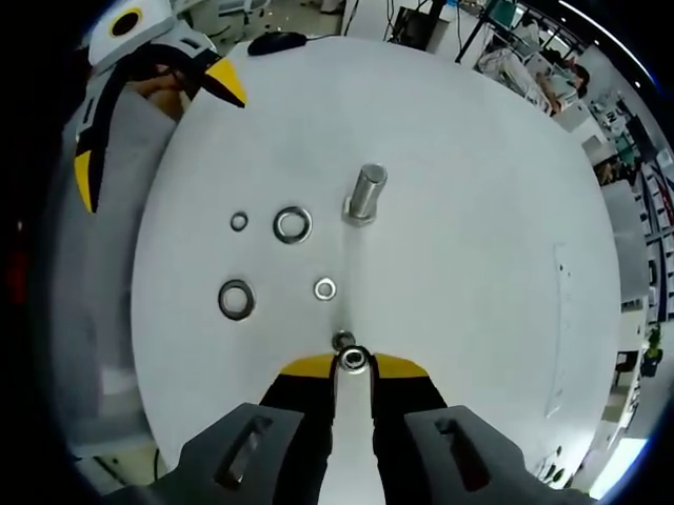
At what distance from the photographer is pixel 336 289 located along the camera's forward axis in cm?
18.7

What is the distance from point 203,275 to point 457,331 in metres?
0.247

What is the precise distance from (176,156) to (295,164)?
0.162 meters

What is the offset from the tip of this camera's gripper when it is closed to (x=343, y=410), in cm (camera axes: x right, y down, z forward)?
(-0.5, 7.4, 3.9)

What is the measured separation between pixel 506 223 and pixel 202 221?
344mm

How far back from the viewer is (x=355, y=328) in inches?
7.16

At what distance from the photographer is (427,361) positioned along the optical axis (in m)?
0.182

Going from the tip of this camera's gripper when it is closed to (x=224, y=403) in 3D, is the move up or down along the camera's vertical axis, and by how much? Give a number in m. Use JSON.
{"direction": "down", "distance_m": 0.074}

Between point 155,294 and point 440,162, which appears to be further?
point 440,162

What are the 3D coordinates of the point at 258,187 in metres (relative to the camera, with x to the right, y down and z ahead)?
(-0.084, -0.068, 0.198)

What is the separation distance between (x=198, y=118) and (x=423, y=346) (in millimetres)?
386

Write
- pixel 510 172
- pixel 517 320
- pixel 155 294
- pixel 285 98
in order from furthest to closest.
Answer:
pixel 510 172 → pixel 285 98 → pixel 517 320 → pixel 155 294

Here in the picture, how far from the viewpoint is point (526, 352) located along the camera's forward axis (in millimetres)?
195

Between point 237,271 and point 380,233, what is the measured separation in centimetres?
13.4

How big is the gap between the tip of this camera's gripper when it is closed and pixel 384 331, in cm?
6.6

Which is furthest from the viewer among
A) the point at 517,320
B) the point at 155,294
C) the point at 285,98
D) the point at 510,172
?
the point at 510,172

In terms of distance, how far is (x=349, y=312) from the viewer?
18.4 cm

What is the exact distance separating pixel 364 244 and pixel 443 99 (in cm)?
28.6

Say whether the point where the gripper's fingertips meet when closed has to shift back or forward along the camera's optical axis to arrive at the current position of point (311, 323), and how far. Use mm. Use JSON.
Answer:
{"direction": "forward", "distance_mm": 53}

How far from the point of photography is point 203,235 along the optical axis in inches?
7.20

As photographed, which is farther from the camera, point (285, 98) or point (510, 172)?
point (510, 172)

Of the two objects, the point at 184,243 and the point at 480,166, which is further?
the point at 480,166

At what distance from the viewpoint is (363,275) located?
0.630ft

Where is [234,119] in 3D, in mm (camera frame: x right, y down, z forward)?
(-138, -172, 214)

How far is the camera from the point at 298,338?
0.574 ft

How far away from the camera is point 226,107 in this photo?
218 millimetres

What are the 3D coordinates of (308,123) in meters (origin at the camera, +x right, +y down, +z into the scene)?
(-0.042, -0.154, 0.221)
